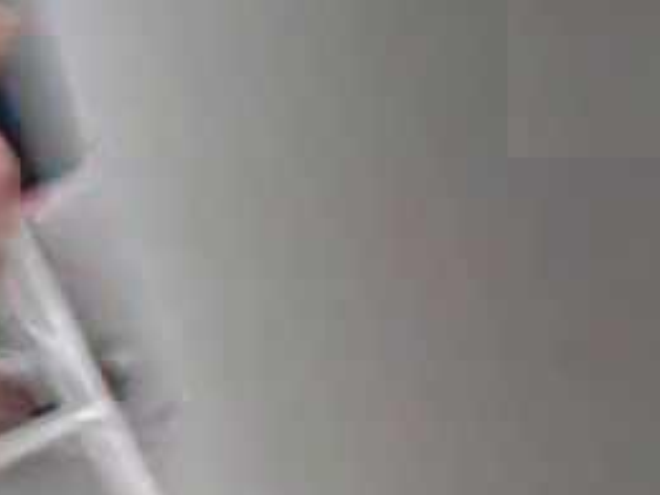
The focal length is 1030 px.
Query: Work out how far the point at (620, 257) is from the camera's viewpoint. I need it in centimetres. Digits only.
Result: 4.6
Query: What is the distance between the camera and the point at (506, 369) (centimetres)? Digits only.
Result: 4.9
Query: How far is the point at (633, 29) away from the point at (506, 369) (centimetres)? Digits only.
Result: 1.7
Query: 11 cm: is the point at (298, 214) farther than that from the camera? True or false?
Result: False
Query: Using depth, how far is the point at (316, 250) from the point at (521, 184) (centimetres)? Digits only.
Result: 1.1
Query: Measure the straight-line distance from the point at (298, 214) to the point at (481, 257). I need it in centimetres. Digits only.
Result: 0.9
